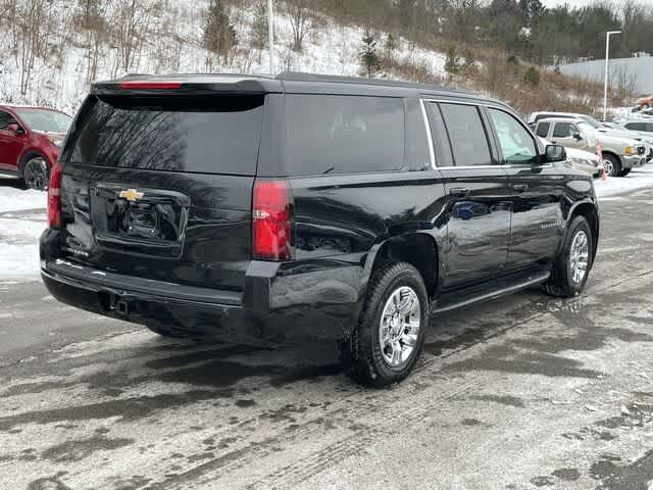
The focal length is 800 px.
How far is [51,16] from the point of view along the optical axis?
1118 inches

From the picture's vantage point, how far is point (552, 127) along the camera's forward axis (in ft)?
71.3

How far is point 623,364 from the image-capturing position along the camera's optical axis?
5.30 m

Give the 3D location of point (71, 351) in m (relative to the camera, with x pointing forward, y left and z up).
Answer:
(5.50, 1.76, -0.74)

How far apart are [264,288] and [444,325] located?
272cm

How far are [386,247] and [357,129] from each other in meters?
0.73

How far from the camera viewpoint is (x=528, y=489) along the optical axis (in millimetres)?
3486

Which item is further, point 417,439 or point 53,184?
point 53,184

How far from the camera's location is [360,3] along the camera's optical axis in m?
49.2

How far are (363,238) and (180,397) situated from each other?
140 centimetres

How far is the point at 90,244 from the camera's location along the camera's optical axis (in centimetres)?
455

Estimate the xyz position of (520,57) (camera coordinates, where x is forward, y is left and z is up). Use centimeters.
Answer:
(7244, -1770, 1704)

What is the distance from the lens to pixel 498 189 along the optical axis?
5.76 m

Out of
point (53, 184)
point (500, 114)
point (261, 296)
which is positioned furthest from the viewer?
point (500, 114)

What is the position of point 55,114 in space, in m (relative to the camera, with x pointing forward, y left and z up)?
(15.84, 5.39, 2.59)

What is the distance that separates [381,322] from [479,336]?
163 cm

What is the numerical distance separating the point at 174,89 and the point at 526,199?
309 cm

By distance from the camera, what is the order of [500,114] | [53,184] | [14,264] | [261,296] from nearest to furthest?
1. [261,296]
2. [53,184]
3. [500,114]
4. [14,264]

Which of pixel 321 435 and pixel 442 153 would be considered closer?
pixel 321 435

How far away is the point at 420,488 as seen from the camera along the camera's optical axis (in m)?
3.47

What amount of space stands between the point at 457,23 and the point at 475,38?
3389 mm

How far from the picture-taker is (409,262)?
5133 mm
